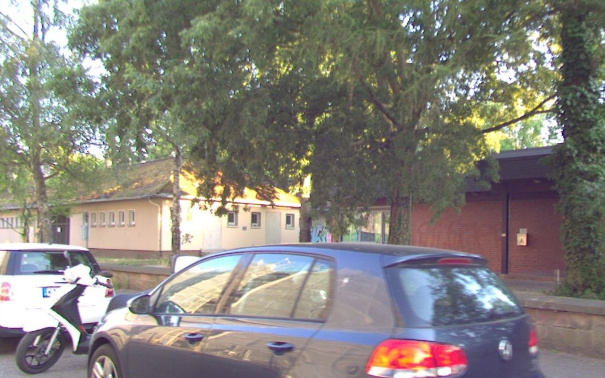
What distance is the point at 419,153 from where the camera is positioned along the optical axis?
9591mm

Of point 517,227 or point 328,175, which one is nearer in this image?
point 328,175

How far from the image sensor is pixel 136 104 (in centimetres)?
1273

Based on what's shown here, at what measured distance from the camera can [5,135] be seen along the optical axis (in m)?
21.2

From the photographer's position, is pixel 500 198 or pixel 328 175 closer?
pixel 328 175

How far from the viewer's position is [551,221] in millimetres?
20031

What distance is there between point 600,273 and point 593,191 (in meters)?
1.47

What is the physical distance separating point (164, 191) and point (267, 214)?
6722mm

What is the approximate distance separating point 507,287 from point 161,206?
27.4 metres

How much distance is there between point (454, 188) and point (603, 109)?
3543mm

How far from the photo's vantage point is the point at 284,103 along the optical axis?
1048 cm

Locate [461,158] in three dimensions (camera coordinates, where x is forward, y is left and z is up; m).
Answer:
(8.84, -2.55, 0.47)

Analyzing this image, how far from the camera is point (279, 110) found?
11.0 meters

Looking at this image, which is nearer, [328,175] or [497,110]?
[328,175]

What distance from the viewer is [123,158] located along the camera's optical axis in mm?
25318

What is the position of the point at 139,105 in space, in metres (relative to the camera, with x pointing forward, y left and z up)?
(12.56, 3.40, 1.71)

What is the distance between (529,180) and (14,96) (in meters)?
18.1

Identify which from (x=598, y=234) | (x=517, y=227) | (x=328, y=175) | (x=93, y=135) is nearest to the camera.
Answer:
(x=598, y=234)

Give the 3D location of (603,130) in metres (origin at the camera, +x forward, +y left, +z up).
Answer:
(10.17, -5.69, 1.10)

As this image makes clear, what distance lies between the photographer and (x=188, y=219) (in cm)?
3417

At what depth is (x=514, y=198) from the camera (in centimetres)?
2130

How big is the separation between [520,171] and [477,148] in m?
7.86

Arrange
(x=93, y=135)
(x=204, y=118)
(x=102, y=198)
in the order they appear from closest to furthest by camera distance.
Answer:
(x=204, y=118)
(x=93, y=135)
(x=102, y=198)
